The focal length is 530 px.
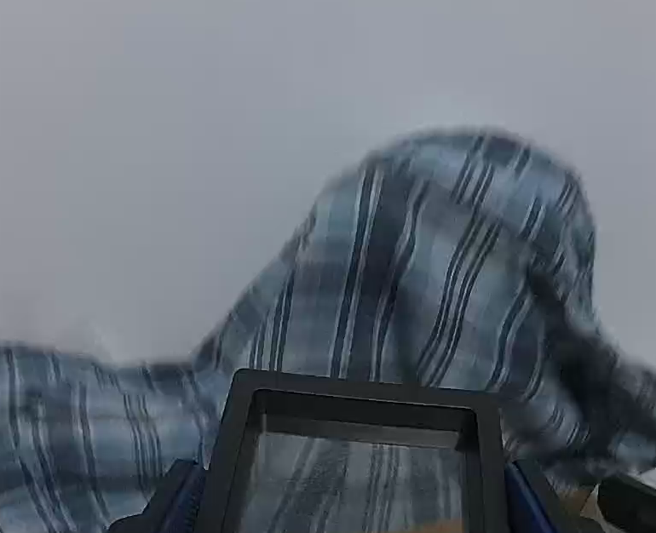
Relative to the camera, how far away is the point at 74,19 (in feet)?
1.081

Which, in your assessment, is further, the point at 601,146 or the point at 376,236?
the point at 601,146

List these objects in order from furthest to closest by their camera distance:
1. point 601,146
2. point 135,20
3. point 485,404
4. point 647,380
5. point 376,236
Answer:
1. point 601,146
2. point 135,20
3. point 647,380
4. point 376,236
5. point 485,404

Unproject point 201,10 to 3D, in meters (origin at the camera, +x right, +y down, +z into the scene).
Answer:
(-0.092, -0.187, 0.340)

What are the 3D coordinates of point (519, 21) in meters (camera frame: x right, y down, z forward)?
(0.145, -0.196, 0.360)

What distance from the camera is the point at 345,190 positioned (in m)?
0.250

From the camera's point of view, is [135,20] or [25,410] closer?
[25,410]

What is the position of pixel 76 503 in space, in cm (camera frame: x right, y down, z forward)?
(-15.4, 13.7, 26.5)

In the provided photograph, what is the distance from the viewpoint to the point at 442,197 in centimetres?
25.8

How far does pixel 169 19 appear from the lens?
1.114ft

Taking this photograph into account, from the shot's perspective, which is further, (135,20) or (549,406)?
(135,20)

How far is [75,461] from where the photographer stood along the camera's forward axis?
0.264 m

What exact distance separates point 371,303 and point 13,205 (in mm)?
304

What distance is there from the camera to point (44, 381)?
0.920 feet

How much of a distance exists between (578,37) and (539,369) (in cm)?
27.7

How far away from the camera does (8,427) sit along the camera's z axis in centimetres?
24.9

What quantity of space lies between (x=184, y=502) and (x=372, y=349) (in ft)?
0.583

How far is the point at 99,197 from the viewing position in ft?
1.223

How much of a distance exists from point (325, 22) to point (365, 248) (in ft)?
0.656

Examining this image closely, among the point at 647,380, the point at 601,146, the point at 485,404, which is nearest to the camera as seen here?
the point at 485,404

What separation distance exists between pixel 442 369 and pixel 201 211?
220 mm

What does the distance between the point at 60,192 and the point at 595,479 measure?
0.448 meters

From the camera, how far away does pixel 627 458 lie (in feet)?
0.991
